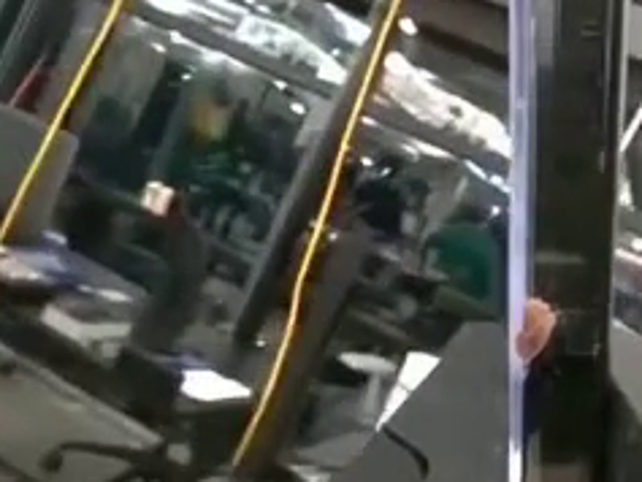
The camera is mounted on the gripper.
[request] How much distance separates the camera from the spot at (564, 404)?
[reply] 3.4 in
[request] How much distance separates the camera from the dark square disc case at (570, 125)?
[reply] 3.1 in
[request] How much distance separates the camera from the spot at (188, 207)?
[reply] 151.9 in
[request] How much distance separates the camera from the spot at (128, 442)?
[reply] 157.6 in
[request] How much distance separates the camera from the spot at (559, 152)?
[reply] 3.1 in
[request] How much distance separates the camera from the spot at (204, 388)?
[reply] 91.9 in
